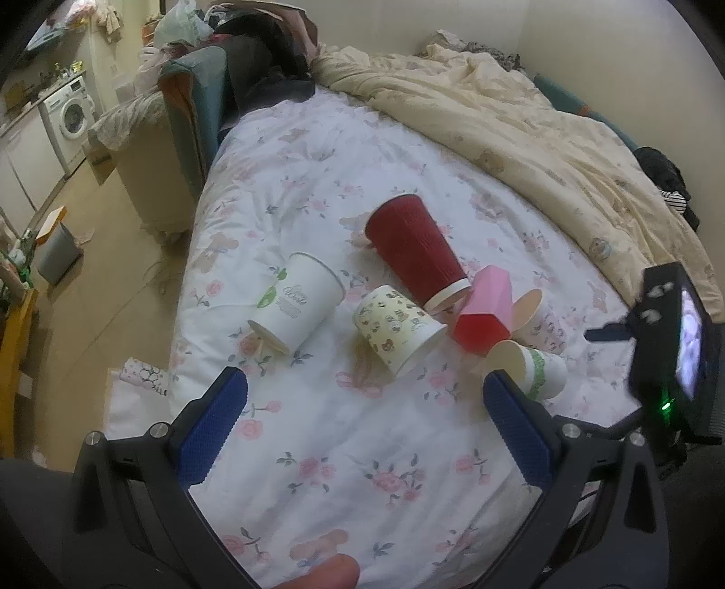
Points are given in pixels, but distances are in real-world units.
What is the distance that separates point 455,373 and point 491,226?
10.84 inches

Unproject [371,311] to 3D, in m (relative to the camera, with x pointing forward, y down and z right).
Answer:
(0.252, 0.019, 0.006)

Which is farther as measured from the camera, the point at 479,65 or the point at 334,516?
the point at 479,65

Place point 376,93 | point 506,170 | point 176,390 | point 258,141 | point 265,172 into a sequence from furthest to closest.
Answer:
point 376,93
point 506,170
point 258,141
point 265,172
point 176,390

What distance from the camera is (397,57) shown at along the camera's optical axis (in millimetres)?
958

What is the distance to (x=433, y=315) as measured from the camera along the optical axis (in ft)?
1.022

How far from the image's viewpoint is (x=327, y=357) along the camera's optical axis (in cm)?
26.8

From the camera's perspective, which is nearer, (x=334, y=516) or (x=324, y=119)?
(x=334, y=516)

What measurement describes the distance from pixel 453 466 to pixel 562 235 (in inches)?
18.04

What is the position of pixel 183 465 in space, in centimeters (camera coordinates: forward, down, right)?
(5.5, 5.0, -5.2)

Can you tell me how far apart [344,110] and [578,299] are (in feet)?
2.179

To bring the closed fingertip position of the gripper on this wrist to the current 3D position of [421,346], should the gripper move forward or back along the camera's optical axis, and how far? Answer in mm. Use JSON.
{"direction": "forward", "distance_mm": 94}

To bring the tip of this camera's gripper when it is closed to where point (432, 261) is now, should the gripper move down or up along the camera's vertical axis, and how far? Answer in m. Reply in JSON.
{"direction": "up", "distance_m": 0.066}

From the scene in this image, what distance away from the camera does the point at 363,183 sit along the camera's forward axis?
1.432ft

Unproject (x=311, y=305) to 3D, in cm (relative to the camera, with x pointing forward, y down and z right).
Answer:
(24.5, 1.3, -4.7)

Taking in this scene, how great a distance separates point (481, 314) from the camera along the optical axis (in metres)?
0.260

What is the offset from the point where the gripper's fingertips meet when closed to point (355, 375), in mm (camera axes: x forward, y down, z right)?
(131, 47, -9)

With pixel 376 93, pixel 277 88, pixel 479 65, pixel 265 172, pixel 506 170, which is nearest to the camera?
pixel 265 172

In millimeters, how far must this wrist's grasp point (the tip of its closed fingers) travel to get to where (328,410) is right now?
134

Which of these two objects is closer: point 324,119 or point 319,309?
point 319,309

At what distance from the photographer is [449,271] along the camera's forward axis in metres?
0.285

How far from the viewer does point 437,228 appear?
12.11 inches

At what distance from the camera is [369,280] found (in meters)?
0.332

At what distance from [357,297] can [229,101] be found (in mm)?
496

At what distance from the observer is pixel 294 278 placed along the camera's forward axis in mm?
245

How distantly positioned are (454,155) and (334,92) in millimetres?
465

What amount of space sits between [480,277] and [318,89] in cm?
79.2
